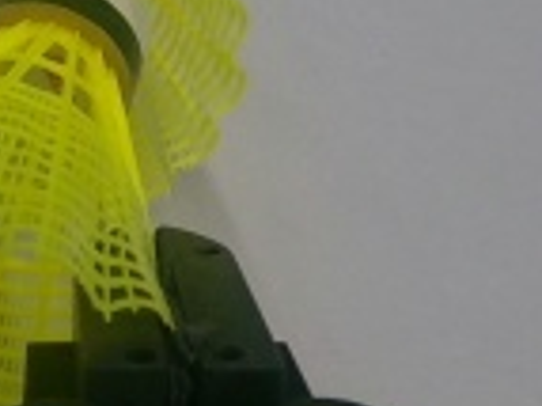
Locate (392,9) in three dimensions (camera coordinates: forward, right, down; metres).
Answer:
(0.219, 0.028, -0.048)

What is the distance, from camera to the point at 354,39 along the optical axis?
0.677 feet

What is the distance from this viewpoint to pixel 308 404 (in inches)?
3.01

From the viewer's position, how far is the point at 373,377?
15.6 centimetres

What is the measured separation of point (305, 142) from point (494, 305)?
0.164ft

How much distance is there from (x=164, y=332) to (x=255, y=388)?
12mm

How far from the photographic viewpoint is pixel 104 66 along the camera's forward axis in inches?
3.85

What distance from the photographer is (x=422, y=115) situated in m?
0.202

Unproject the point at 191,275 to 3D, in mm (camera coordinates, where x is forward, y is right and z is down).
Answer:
(94, -9, 8)

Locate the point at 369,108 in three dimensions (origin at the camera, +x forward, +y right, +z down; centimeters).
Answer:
(19.6, 2.1, -2.1)

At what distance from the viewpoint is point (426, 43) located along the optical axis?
0.714ft

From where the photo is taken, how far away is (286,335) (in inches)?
5.99

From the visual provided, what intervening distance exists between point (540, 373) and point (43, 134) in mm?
124

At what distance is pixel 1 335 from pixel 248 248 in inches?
2.65

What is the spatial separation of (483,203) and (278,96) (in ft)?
0.165

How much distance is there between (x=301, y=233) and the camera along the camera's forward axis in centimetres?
16.7

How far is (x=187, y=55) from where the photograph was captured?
13.6 cm
